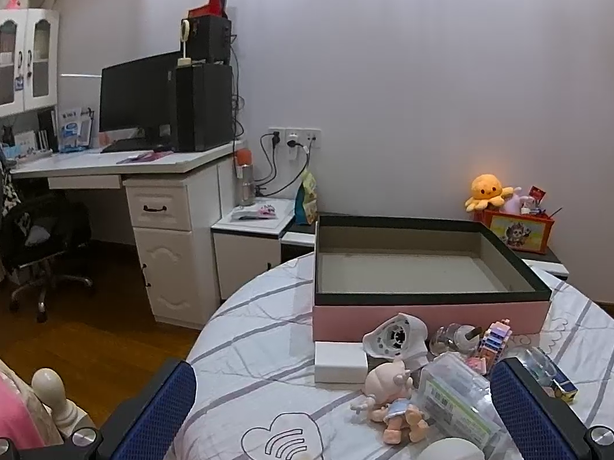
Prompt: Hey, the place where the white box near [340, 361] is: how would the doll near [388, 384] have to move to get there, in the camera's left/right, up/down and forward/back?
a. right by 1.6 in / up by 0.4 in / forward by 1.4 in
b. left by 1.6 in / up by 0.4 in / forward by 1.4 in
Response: b

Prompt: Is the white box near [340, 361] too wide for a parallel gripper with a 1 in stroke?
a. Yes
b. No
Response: a

